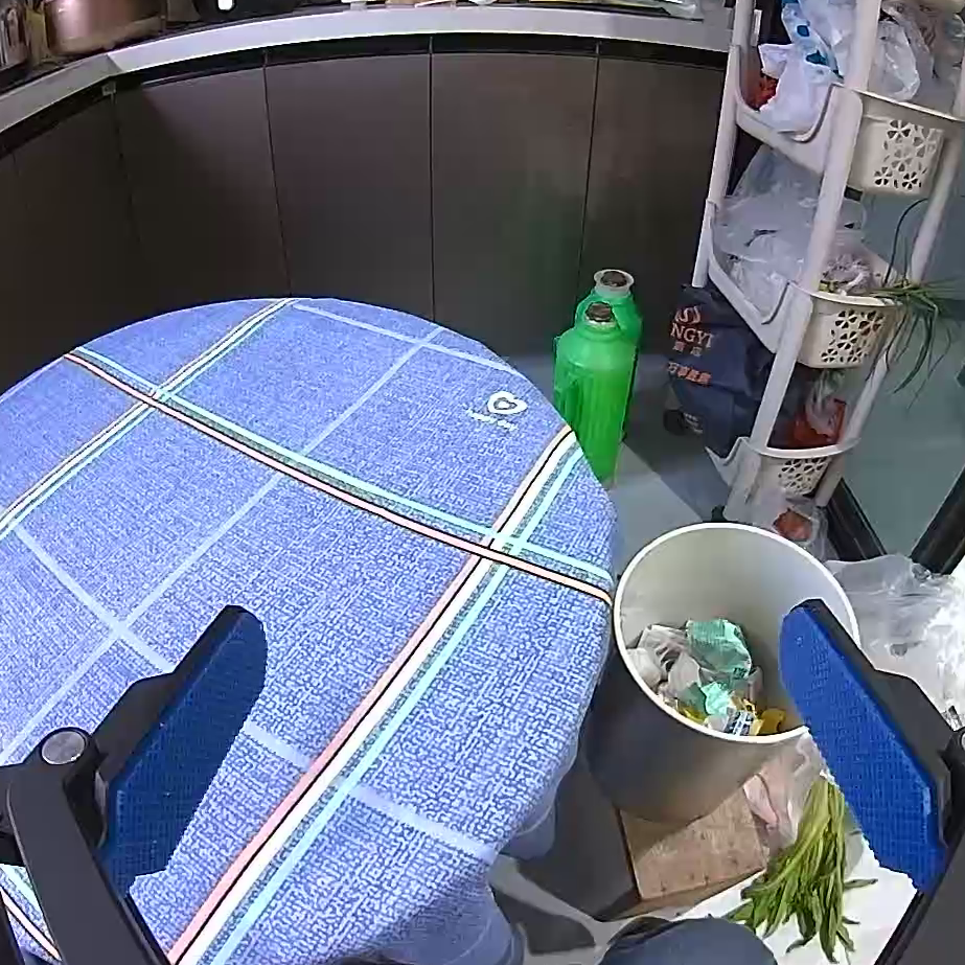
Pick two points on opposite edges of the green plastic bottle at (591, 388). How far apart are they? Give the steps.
True size ≈ 12.9 cm
Endpoints: (555, 382), (629, 395)
Size in pixels = √((629 - 555)² + (395 - 382)²) = 75 px
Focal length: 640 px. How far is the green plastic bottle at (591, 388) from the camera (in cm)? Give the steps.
Depth = focal length · true size / size in pixels = 640 · 12.9 / 75 = 110.1 cm
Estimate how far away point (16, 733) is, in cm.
24.5
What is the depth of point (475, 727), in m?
0.29
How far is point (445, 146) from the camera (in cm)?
112.0
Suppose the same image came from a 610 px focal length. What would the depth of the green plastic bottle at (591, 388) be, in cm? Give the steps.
Depth = focal length · true size / size in pixels = 610 · 12.9 / 75 = 104.9 cm
